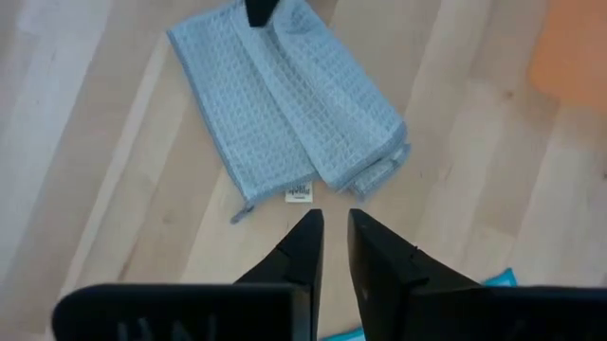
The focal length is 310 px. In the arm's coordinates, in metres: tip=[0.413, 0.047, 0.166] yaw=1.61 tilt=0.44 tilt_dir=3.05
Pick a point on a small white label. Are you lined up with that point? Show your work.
Small white label: pixel (299, 193)
Going straight down, the gripper lands at: (307, 211)
Gap right in the image ≈ -0.007 m
Gap up in the image ≈ 0.015 m
Image right, in the arm's axes = (cos(yaw), sin(yaw)) = (cos(1.61), sin(1.61)) = (-0.039, 0.999)
Image up, in the arm's axes = (-sin(yaw), cos(yaw)) = (-0.999, -0.039)
Move = gap right × image right + gap up × image up = -0.007 × (-0.039, 0.999) + 0.015 × (-0.999, -0.039) = (-0.015, -0.008) m
Target = tip + move = (0.413, 0.047) + (-0.015, -0.008) = (0.398, 0.039) m
Distance to move = √((-0.015)² + (-0.008)²) = 0.017 m
Lined up (within 0.02 m)? 0.017 < 0.02, so yes
